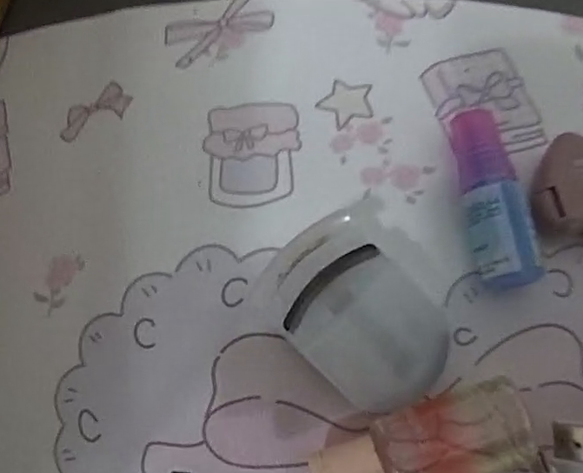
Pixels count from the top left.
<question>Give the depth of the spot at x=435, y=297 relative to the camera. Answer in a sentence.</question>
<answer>Judging by eye, the spot at x=435, y=297 is 0.163 metres from the camera.</answer>
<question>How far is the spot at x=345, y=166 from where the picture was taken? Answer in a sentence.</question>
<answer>The distance between the lens and the spot at x=345, y=166 is 0.177 metres.</answer>
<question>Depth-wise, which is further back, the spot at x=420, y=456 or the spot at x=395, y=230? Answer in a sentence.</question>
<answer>Of the spot at x=420, y=456 and the spot at x=395, y=230, the more remote from the camera is the spot at x=395, y=230.</answer>
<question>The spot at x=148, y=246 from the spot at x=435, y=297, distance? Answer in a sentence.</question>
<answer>From the spot at x=148, y=246 to the spot at x=435, y=297 it is 0.093 metres.</answer>
